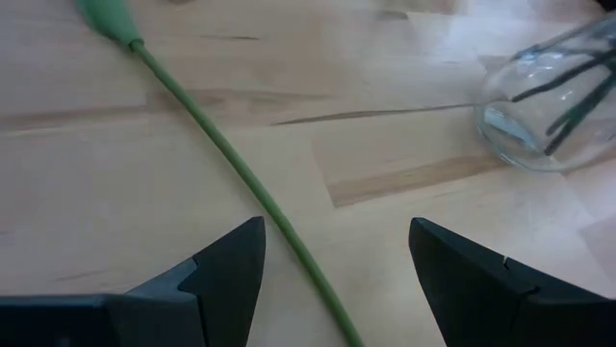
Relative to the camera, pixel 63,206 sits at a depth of 102 mm.
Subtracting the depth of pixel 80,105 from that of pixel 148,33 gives 26 mm.
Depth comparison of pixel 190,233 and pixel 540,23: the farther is pixel 540,23.
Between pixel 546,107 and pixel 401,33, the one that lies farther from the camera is pixel 401,33.
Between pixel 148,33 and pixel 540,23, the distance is 355 mm.
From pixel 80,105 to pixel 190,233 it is 67 mm.
